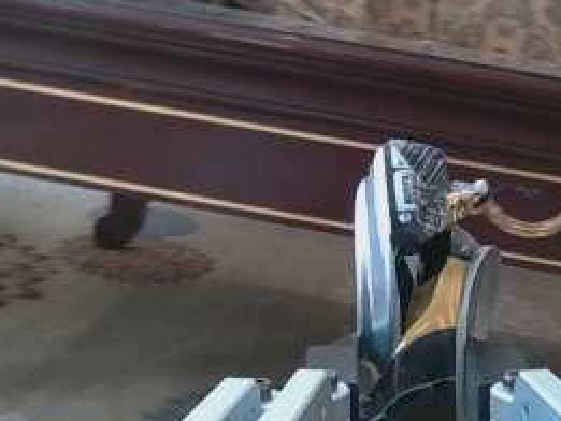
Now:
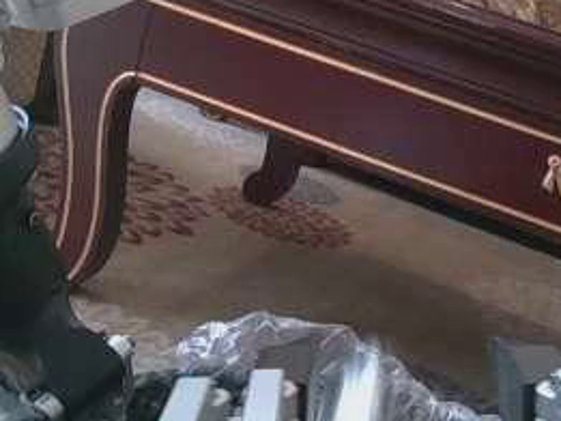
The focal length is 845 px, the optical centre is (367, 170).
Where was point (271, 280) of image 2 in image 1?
[132, 328]
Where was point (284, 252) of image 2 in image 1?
[144, 295]
